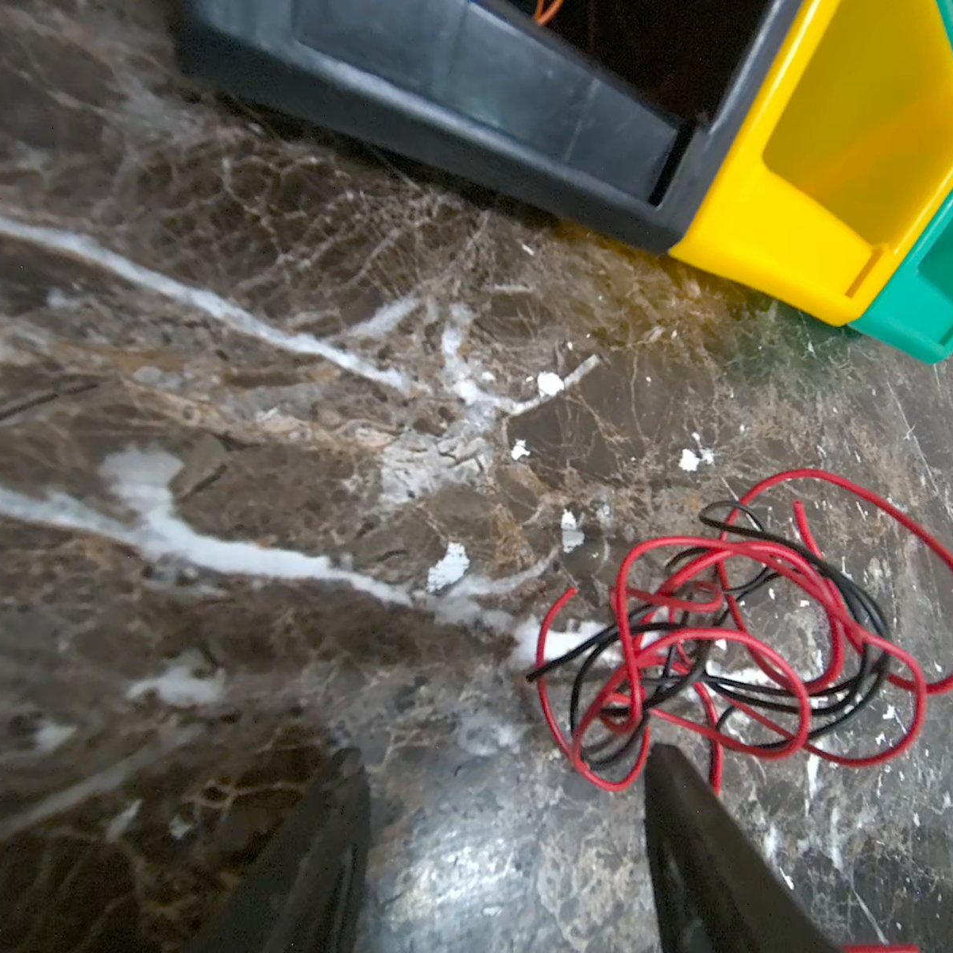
The yellow bin seen at (853, 150) lands on which side, right or left, if the image is flipped top-to-bottom?
Answer:
right
If the camera were level and pointing due north, would the yellow bin seen at (853, 150) be toward the west or east?
Answer:
east
